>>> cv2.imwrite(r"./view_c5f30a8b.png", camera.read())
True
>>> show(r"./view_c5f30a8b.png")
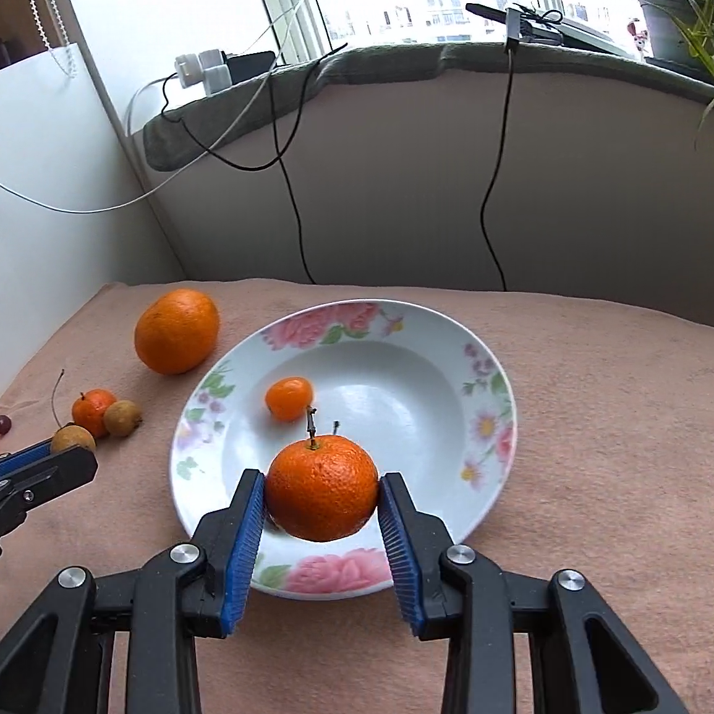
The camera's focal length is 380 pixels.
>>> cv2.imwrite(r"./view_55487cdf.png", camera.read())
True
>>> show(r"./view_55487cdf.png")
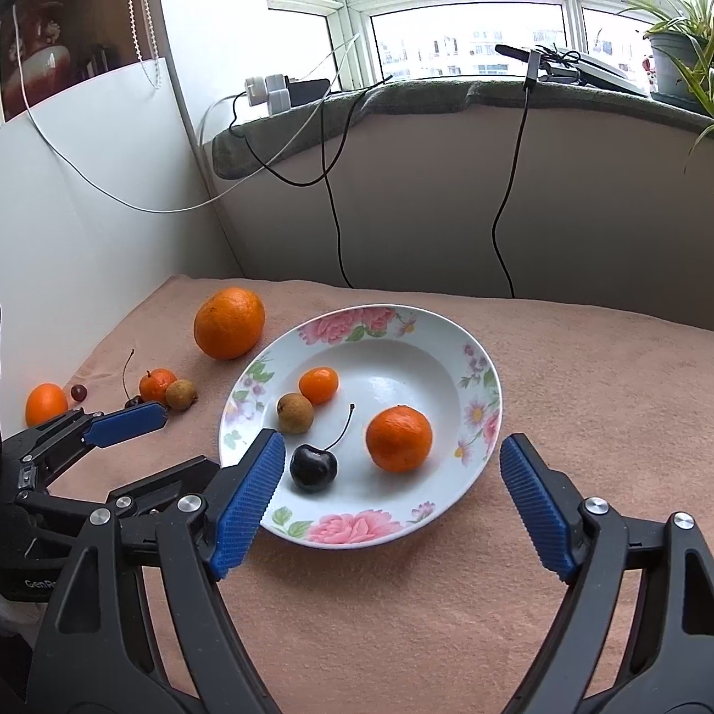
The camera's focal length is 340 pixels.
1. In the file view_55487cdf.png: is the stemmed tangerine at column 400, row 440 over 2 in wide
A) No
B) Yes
A) No
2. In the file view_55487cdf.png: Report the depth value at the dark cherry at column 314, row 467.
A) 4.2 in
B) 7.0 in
B) 7.0 in
